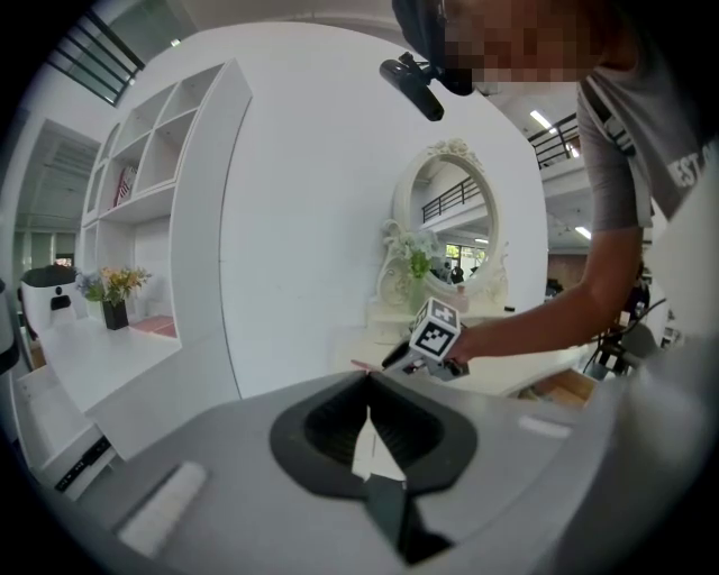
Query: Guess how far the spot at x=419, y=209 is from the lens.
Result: 63 centimeters
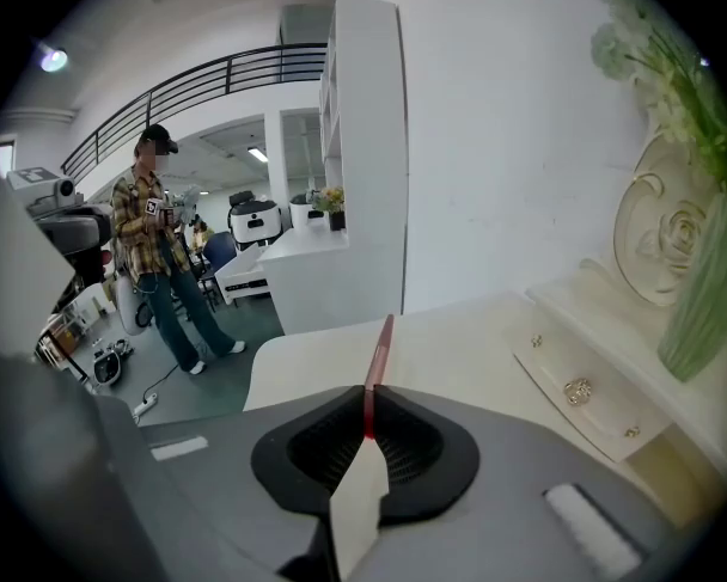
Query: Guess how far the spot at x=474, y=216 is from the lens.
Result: 36 centimeters
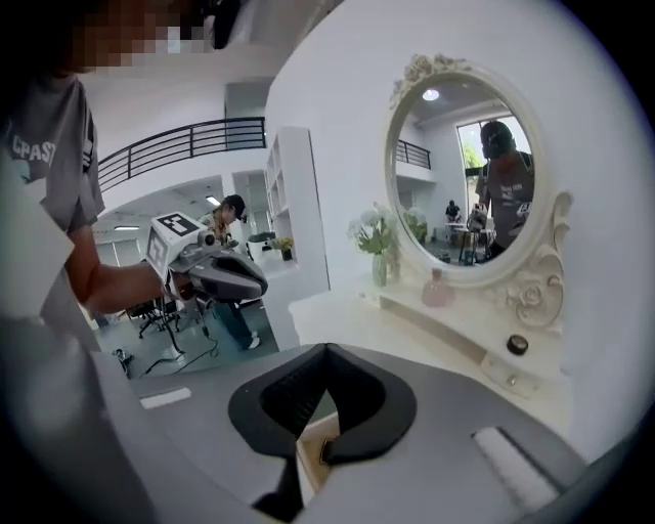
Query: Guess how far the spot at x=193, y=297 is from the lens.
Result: 20 centimeters
